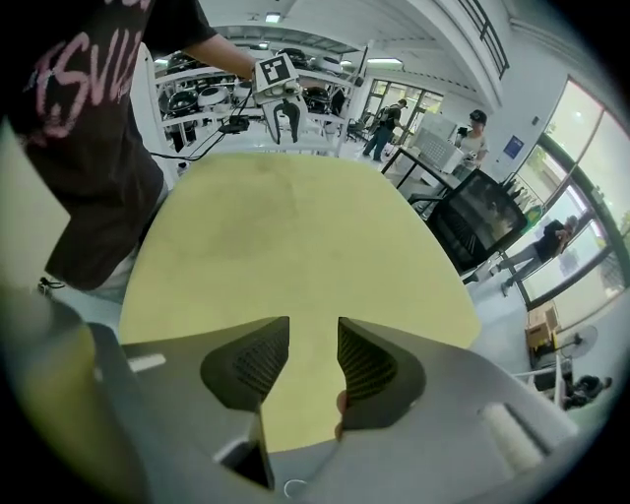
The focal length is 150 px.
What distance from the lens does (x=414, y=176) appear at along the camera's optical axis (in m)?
3.099

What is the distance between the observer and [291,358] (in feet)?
0.510

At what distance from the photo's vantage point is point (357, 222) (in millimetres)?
324

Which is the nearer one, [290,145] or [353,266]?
[353,266]

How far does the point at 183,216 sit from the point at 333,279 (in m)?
0.324

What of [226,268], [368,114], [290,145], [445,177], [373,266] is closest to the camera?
[226,268]

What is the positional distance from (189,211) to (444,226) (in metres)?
1.274

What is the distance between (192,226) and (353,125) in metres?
6.036

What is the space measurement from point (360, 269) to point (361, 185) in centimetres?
30.0

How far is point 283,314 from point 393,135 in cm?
595.4

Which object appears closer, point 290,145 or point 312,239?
point 312,239

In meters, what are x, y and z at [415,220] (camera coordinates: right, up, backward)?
(0.289, 0.072, -0.378)

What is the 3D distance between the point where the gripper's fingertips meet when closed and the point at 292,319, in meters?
0.094

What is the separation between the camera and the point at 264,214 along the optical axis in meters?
0.289

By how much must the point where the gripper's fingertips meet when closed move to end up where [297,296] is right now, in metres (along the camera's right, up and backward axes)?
(-0.018, -0.019, -0.099)

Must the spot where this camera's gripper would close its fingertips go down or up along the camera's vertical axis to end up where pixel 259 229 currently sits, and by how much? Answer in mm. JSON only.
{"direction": "up", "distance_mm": 83}

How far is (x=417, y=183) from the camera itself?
277.0 cm

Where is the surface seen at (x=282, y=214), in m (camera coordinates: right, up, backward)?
(-0.068, 0.065, -0.297)

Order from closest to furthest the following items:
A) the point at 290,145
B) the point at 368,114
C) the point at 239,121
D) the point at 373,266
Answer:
the point at 373,266
the point at 290,145
the point at 239,121
the point at 368,114

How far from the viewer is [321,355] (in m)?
0.163

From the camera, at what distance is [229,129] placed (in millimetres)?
2256

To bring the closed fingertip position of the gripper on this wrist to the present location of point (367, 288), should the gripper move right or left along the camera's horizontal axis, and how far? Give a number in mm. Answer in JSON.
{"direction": "right", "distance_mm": 93}

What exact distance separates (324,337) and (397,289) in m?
0.153

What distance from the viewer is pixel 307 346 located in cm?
16.8

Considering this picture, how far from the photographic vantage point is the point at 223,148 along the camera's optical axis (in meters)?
1.327

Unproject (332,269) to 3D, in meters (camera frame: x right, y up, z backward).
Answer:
(0.028, -0.038, -0.242)
